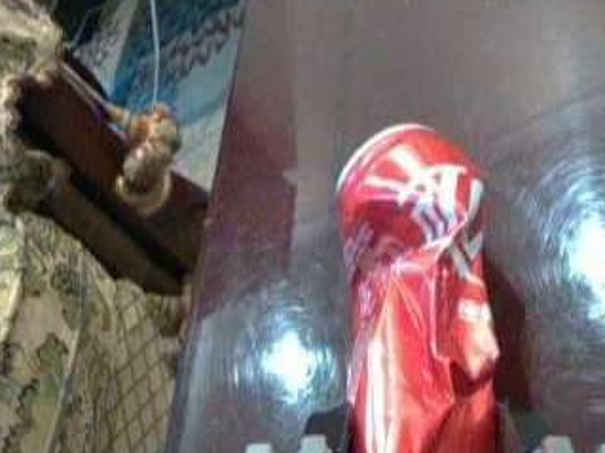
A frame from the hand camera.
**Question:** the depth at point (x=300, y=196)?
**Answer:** 0.369 m

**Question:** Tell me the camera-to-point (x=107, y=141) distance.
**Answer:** 0.892 m

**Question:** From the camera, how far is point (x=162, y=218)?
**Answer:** 0.977 m

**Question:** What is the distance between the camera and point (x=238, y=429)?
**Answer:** 0.315 m

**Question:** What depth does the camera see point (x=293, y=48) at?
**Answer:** 0.446 m

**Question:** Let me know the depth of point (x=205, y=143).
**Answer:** 1.466 m

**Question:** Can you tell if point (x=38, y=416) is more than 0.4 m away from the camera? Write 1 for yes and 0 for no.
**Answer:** 1

